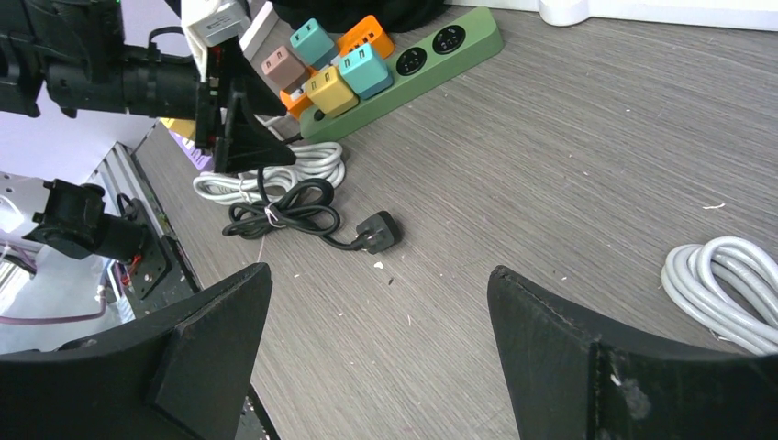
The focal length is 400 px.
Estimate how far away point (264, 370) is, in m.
0.422
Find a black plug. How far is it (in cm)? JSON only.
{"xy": [379, 237], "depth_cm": 37.6}
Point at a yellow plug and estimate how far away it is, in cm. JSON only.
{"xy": [327, 91], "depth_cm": 41.7}
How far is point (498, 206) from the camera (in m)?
0.355
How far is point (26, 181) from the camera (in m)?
0.479
